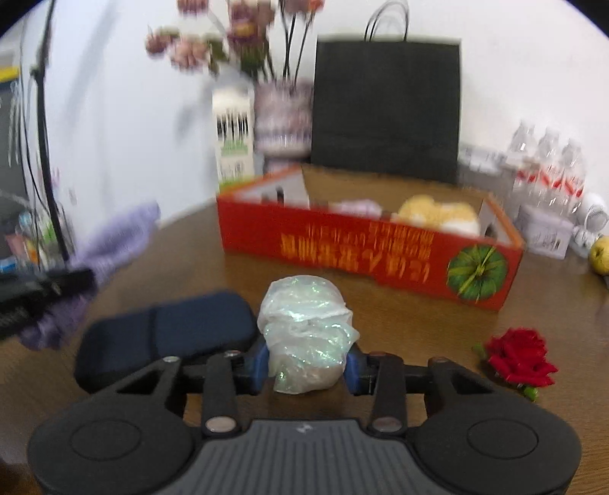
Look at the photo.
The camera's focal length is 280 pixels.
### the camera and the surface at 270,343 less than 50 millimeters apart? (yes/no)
no

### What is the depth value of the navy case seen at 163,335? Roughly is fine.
about 17 centimeters

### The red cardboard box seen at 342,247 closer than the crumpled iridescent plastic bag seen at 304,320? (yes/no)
no

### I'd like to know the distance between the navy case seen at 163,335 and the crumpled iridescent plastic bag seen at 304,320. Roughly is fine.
about 11 centimeters

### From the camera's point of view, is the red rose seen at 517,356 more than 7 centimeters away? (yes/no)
yes

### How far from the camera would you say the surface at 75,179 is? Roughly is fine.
about 100 centimeters

